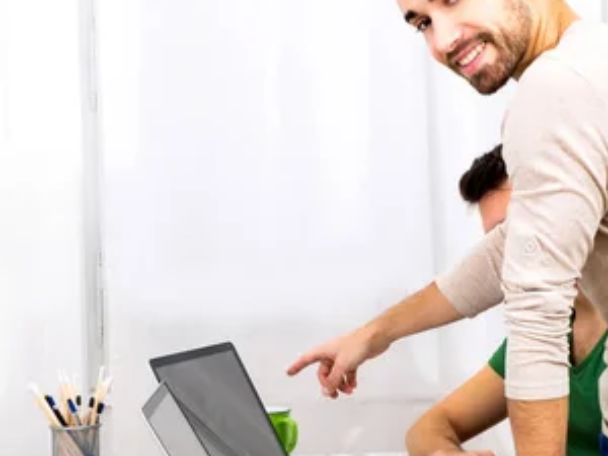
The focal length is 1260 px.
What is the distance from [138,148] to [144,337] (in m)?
0.43

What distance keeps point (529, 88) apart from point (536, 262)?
216mm

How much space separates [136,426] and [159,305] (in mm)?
282

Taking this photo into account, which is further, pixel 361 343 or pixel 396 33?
pixel 396 33

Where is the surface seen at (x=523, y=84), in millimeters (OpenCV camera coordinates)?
(273, -179, 1575)

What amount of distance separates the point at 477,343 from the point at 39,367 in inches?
40.2

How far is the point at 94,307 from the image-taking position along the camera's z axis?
2882 millimetres

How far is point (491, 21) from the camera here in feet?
5.57

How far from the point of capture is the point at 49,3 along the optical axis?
9.45 feet

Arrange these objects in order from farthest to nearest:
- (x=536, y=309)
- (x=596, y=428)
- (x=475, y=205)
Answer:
1. (x=475, y=205)
2. (x=596, y=428)
3. (x=536, y=309)

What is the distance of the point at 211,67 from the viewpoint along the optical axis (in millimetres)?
2901

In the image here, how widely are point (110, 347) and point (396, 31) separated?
977mm

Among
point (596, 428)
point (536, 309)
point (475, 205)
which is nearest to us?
point (536, 309)

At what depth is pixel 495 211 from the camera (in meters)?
2.46

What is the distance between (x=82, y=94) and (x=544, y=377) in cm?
165

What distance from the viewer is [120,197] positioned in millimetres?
2866

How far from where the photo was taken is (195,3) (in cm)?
290

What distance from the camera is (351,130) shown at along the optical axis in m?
2.92

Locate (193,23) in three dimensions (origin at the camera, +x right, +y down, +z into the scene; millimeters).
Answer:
(-252, -467, 2895)

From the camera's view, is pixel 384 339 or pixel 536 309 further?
pixel 384 339

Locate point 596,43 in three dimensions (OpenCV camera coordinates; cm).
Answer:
(37, -23, 160)

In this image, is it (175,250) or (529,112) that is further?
(175,250)

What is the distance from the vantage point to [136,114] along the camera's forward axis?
2878mm
